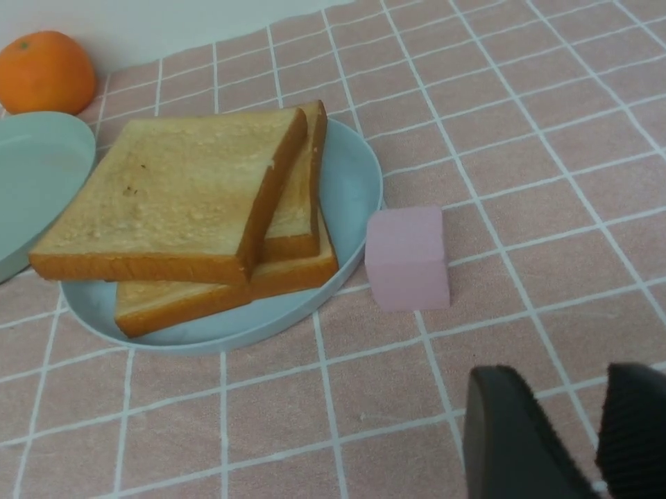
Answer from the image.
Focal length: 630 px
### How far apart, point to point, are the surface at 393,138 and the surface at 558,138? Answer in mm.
They're about 95mm apart.

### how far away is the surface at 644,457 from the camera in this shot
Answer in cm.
Close to 10.1cm.

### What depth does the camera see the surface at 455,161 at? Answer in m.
Roughly 0.366m.

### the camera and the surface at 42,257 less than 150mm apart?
nope

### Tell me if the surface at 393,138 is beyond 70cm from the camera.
nope

